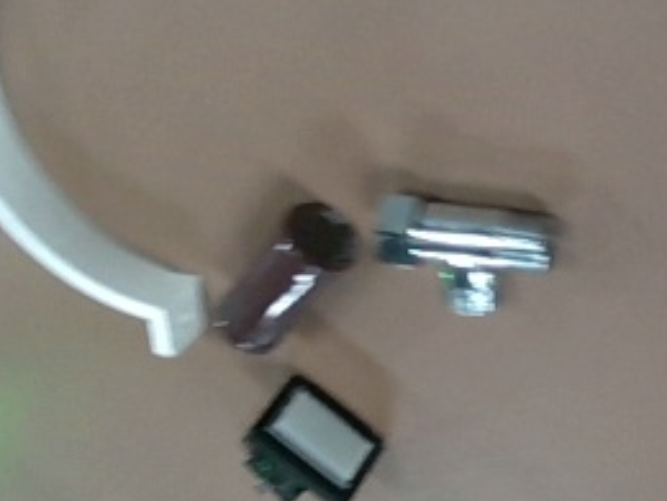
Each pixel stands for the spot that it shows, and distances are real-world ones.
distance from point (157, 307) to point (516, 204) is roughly 15 cm
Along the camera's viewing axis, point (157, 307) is 40 cm out.
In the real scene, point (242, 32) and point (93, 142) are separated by 9 cm, point to point.
